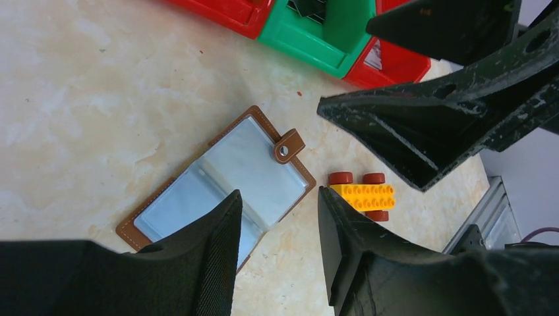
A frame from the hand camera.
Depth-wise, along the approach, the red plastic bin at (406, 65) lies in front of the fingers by 28.4 centimeters.
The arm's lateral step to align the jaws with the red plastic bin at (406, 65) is 17.6 centimeters right.
